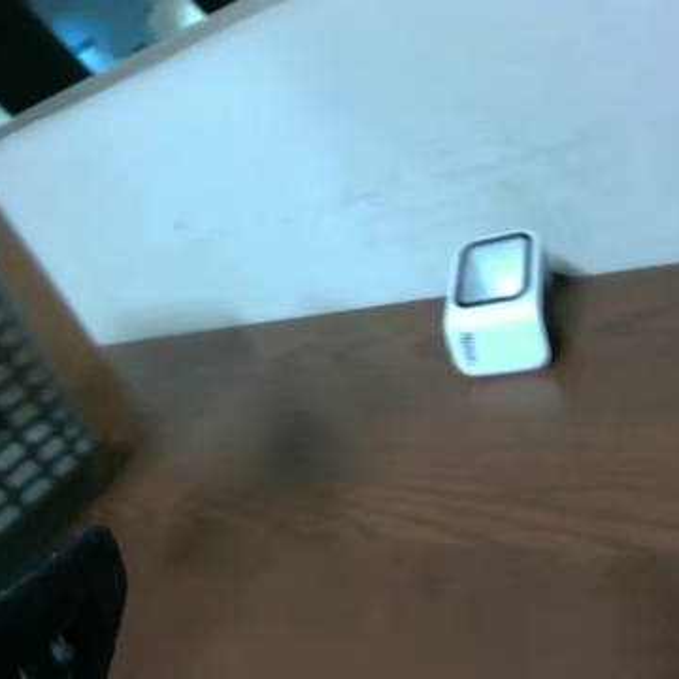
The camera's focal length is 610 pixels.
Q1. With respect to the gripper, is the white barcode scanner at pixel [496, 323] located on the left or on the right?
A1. Right, judging by the image.

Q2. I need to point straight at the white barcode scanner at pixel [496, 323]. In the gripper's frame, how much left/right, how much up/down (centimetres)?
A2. Move 7 centimetres right and 13 centimetres down.

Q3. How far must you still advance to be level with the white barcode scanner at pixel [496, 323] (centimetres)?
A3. 39 centimetres from the fingertips.

